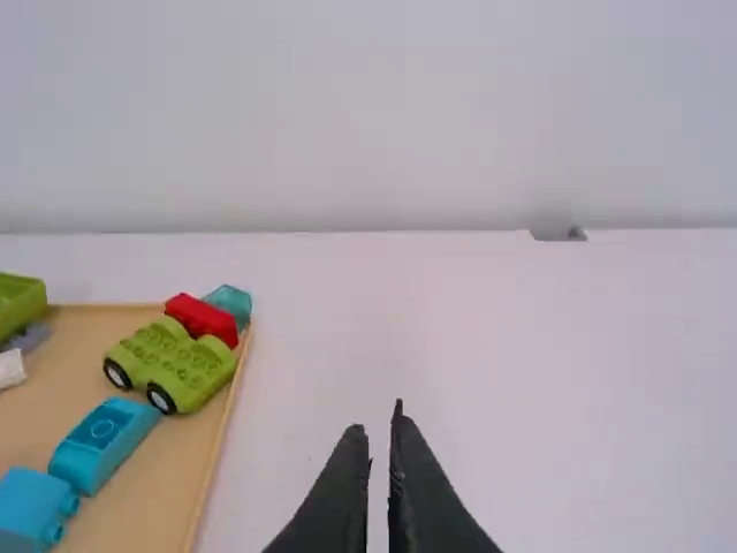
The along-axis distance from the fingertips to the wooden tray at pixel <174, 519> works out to 10 cm.
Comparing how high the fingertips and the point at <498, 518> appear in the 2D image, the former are higher.
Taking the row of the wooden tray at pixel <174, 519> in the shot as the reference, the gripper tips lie above it.
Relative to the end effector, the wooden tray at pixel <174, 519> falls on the left.
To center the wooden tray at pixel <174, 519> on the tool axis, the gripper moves 12 cm left and 17 cm down.
